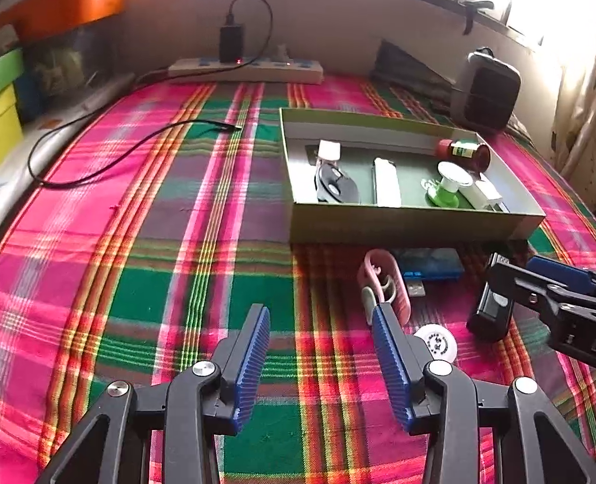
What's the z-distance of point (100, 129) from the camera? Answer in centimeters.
About 28.7 cm.
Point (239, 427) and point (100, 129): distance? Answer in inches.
About 14.4 in.
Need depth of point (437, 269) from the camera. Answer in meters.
About 0.177 m.
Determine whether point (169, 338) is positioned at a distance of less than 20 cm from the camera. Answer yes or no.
Yes.
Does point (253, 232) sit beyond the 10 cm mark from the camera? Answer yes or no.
Yes.
